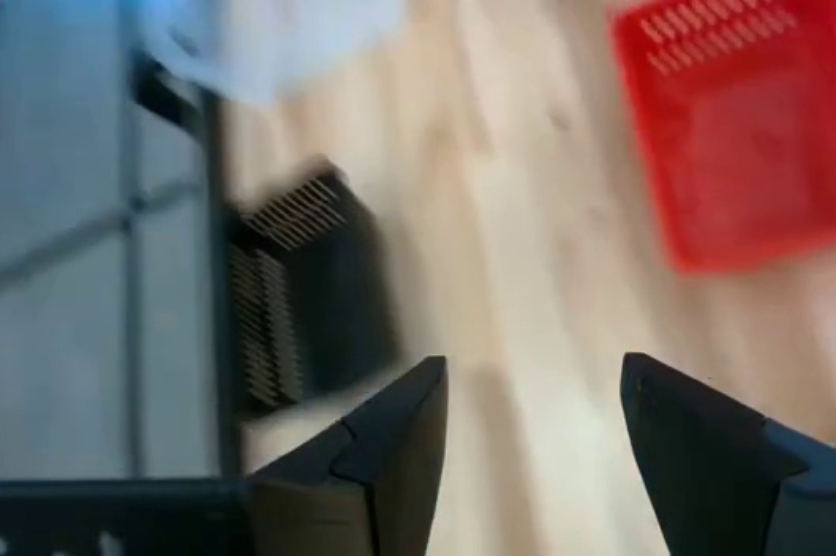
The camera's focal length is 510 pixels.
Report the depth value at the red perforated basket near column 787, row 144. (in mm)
287 mm.
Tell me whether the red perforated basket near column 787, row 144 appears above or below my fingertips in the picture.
Above.
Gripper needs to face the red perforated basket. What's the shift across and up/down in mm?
160 mm to the right, then 34 mm up.
